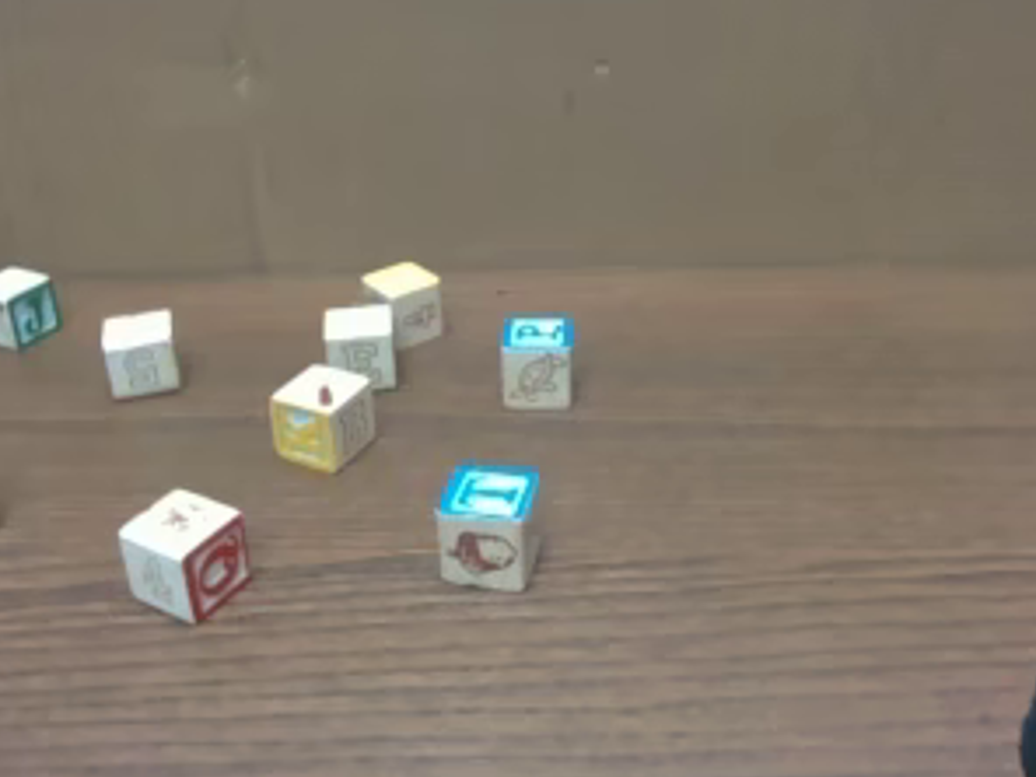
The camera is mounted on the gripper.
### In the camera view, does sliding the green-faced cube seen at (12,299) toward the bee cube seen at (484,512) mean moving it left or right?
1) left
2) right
2

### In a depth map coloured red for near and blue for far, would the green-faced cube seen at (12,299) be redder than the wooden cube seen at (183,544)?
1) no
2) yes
1

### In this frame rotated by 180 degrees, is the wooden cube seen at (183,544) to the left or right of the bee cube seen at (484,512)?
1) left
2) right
2

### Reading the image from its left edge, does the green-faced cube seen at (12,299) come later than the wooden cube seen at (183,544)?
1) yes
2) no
2

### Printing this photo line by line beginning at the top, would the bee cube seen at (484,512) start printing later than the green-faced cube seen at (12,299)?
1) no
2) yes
2

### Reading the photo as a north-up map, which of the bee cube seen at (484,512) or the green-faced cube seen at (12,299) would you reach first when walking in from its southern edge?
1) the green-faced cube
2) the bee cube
2

